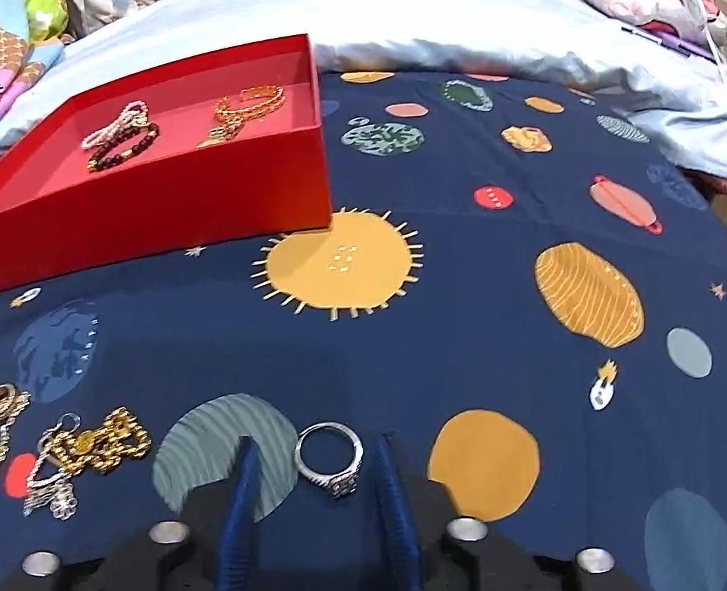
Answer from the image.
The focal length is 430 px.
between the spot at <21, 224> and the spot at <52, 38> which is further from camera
The spot at <52, 38>.
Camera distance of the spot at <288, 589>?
9.6 cm.
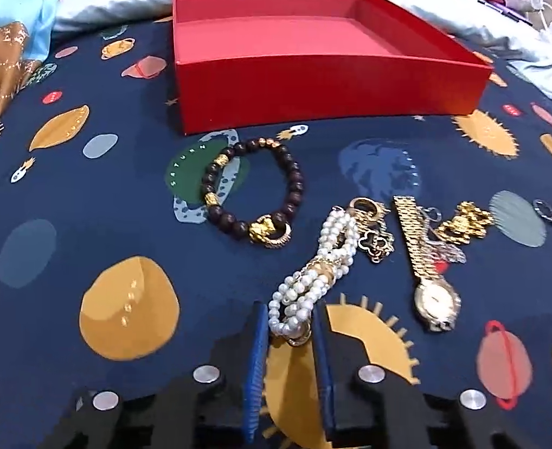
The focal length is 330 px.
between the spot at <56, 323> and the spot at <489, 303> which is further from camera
The spot at <489, 303>.
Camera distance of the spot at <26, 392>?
9.8 cm.
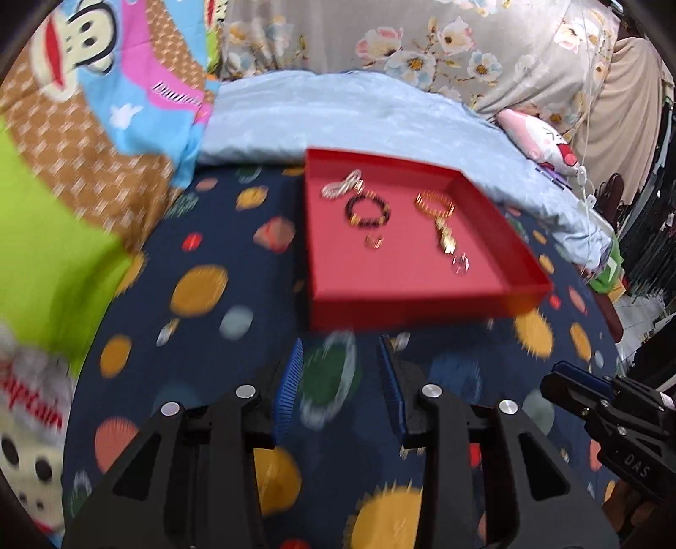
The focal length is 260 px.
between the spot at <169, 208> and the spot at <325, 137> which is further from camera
The spot at <325, 137>.
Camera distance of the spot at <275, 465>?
12.4 cm.
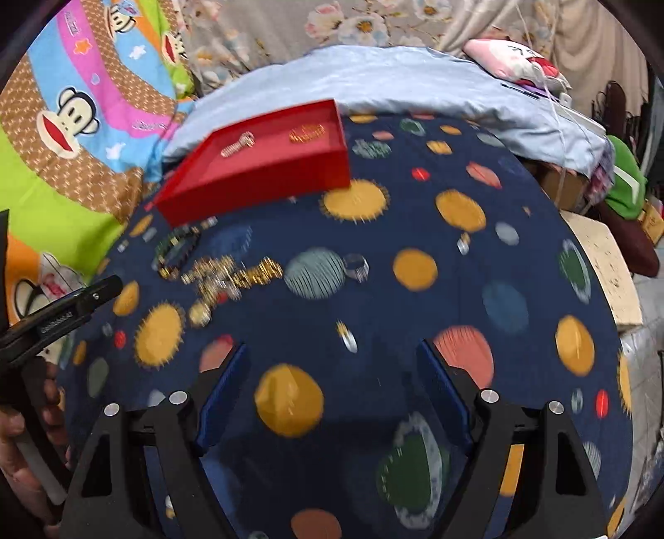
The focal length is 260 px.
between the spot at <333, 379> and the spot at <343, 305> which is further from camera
The spot at <343, 305>.
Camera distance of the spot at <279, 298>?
20.1 cm.
